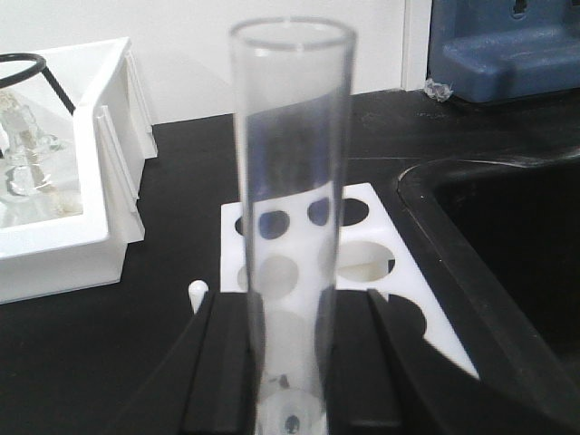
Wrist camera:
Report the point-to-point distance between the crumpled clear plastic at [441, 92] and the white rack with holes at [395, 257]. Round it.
Around 15 in
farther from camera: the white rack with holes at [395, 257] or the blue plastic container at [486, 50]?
The blue plastic container
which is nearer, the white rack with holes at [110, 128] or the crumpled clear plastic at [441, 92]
The white rack with holes
